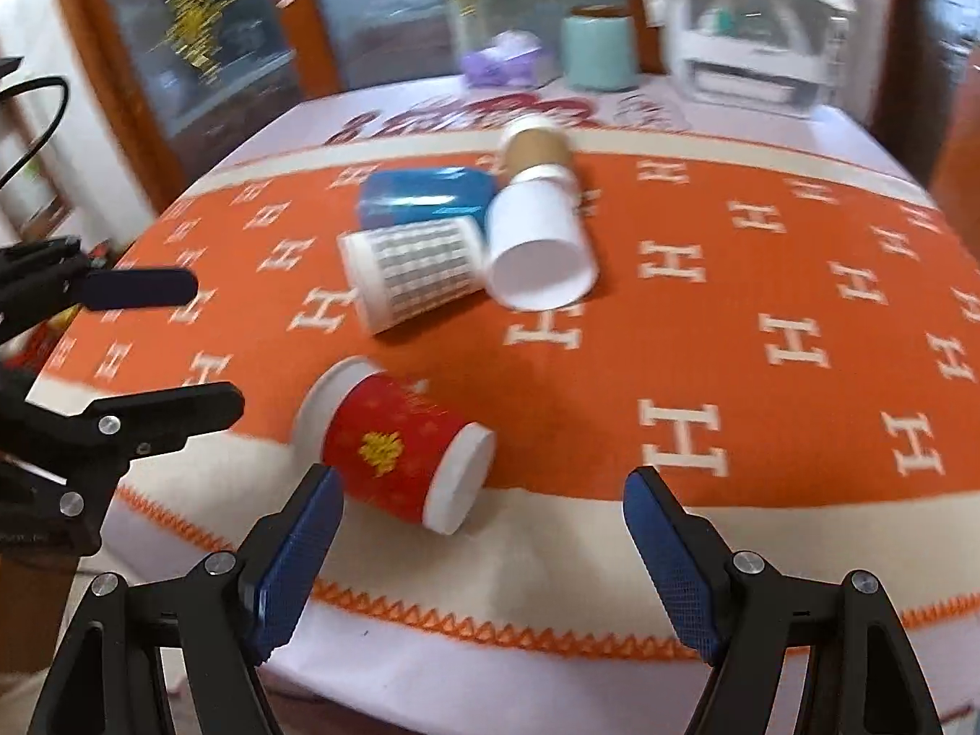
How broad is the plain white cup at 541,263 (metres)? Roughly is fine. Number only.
0.06
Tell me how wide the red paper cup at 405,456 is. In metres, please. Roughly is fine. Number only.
0.05
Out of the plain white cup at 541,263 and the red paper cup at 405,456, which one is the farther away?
plain white cup
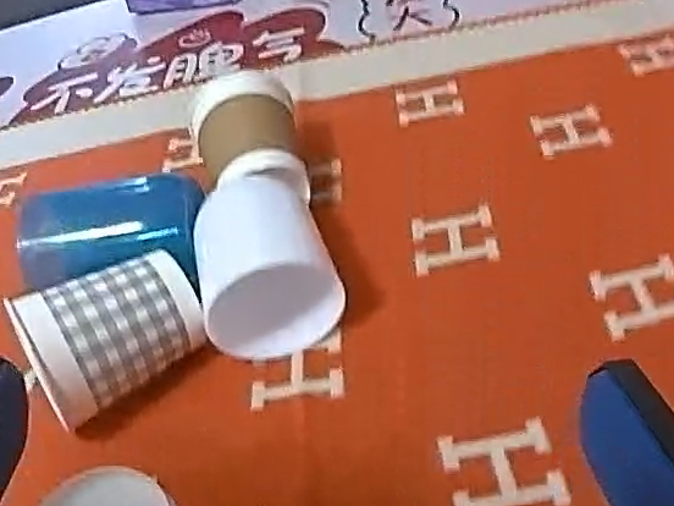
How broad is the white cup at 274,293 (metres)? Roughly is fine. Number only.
0.06
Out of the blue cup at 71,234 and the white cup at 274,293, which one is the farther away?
blue cup
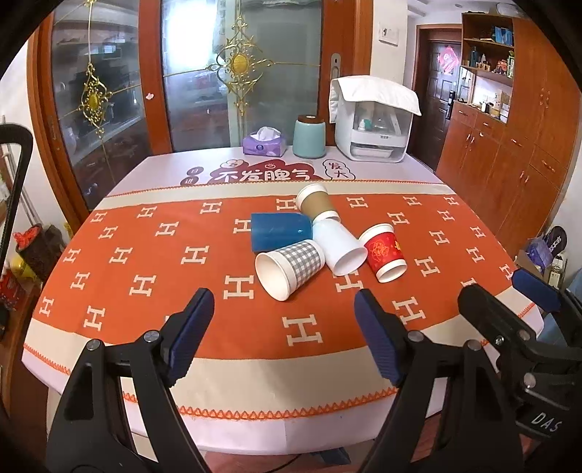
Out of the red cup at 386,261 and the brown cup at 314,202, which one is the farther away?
brown cup
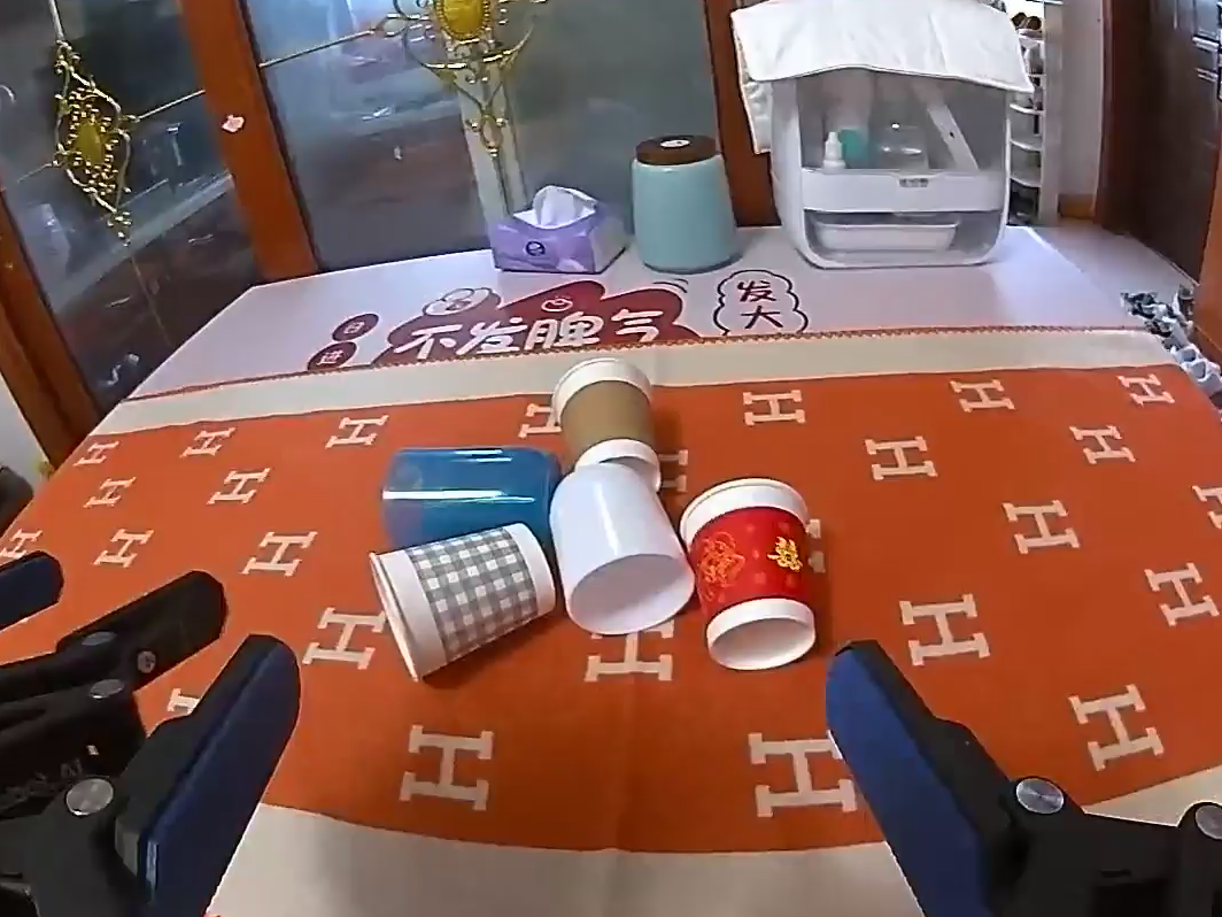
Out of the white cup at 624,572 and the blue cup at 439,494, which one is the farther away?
blue cup
